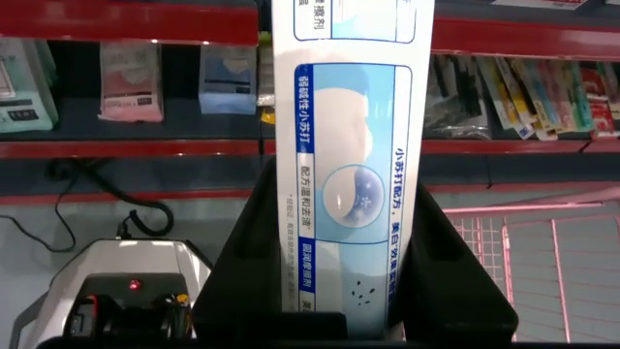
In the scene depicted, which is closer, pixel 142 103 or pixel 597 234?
pixel 142 103

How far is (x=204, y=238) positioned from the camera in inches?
45.46

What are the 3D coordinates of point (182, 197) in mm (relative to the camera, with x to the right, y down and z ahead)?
(-431, 73, 1121)

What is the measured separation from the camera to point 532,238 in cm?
128.4

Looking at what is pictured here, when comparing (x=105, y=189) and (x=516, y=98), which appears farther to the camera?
(x=105, y=189)

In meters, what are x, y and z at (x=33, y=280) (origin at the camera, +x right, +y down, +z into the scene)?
(-0.921, 0.352, 1.086)

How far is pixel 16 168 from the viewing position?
3.363ft

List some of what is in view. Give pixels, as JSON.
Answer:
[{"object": "pink wire cart", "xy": [542, 262]}]

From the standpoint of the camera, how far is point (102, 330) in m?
0.863

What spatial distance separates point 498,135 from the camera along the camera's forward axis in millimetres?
782

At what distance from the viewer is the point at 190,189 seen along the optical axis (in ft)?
3.609

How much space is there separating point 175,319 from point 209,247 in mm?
306

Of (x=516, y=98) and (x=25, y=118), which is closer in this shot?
(x=25, y=118)

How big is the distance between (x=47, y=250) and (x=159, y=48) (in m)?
0.875

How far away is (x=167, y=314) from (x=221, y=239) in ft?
1.059

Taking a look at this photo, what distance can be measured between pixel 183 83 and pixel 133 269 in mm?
541

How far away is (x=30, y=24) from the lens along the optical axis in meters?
0.283

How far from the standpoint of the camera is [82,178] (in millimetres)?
1048
